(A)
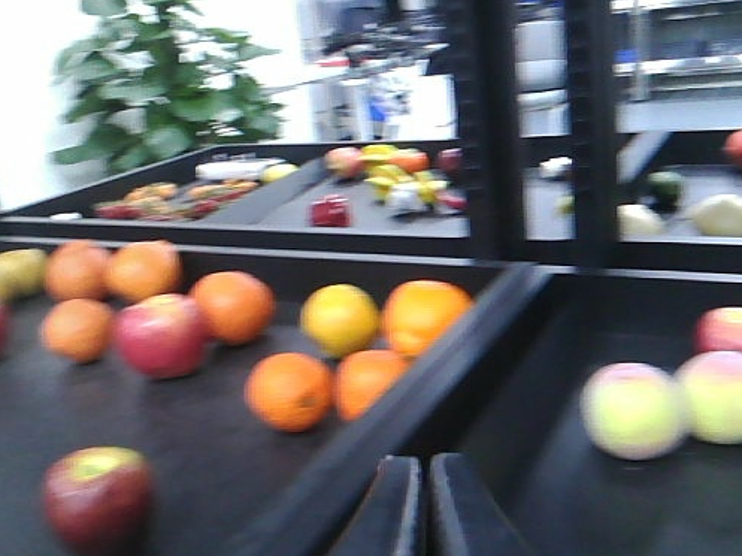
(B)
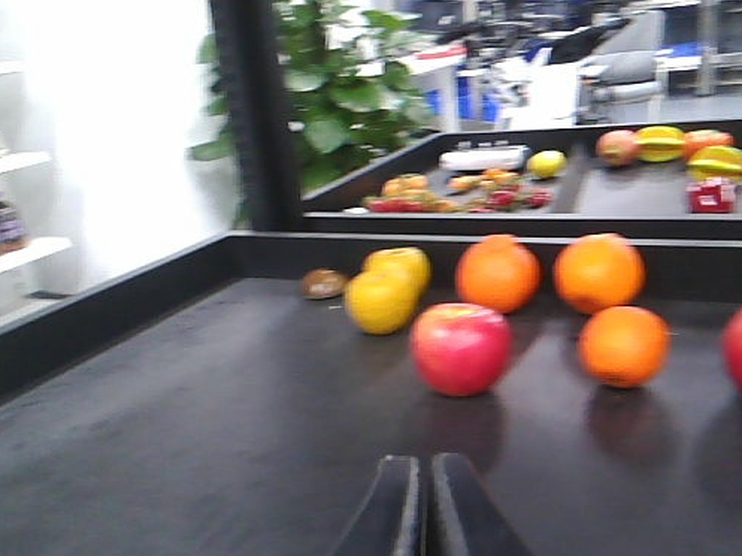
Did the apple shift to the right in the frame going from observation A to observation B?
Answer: Yes
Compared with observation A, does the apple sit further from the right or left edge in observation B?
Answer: Left
